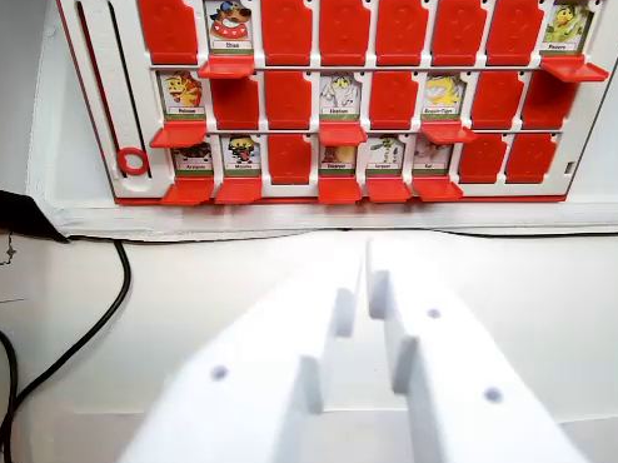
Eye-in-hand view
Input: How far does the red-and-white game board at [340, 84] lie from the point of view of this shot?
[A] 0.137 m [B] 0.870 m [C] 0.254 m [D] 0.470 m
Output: C
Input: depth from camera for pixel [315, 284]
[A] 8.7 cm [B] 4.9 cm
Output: A
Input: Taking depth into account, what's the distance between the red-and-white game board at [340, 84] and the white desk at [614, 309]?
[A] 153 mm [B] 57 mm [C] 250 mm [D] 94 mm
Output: C
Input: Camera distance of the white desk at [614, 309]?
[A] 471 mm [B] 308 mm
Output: B
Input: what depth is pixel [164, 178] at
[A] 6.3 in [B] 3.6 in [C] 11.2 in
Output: C
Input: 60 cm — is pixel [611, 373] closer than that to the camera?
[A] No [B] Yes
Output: B
